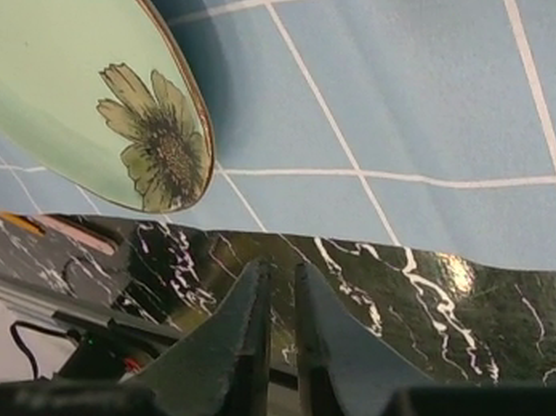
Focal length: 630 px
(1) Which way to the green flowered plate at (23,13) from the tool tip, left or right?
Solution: left
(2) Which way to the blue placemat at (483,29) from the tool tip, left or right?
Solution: right
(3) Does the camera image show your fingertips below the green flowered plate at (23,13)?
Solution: yes
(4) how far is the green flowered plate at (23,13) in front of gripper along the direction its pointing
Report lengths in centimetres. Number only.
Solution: 16.8
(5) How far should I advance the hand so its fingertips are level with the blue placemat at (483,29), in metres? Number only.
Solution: 0.070
